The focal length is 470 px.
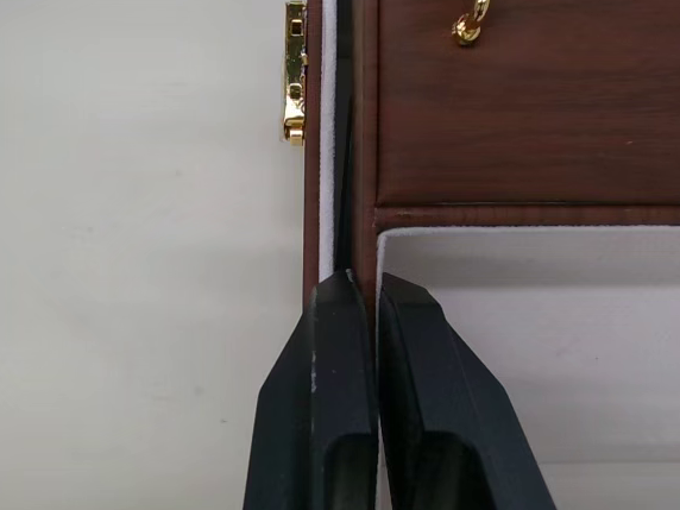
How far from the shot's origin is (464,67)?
0.08 meters

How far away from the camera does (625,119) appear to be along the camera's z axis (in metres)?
0.08

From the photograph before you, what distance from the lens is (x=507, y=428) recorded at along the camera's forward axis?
61 millimetres

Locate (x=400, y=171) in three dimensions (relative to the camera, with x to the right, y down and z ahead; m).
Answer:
(0.010, -0.015, 0.081)

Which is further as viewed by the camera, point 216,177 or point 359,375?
point 216,177

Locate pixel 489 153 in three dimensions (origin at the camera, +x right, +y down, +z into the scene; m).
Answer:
(0.026, -0.018, 0.082)

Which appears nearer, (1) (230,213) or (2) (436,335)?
(2) (436,335)

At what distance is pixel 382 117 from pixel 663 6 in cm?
5.6

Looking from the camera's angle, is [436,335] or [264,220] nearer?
[436,335]

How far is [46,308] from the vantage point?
149 millimetres

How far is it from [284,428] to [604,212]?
0.217 ft

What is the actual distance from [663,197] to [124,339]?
0.15 metres

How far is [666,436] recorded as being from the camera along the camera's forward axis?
0.392 feet

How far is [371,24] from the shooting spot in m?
0.08

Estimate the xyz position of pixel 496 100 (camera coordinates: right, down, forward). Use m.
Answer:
(0.028, -0.028, 0.083)

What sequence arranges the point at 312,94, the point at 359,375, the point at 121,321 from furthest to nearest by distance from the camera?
the point at 121,321 > the point at 312,94 > the point at 359,375

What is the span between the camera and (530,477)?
0.06 meters

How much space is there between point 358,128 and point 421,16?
2.3 cm

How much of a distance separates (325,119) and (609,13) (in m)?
0.06

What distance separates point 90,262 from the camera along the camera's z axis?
5.97 inches

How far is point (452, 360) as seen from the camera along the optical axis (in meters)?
0.07

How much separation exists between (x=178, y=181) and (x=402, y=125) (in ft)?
0.33

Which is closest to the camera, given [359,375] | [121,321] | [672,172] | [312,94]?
[359,375]
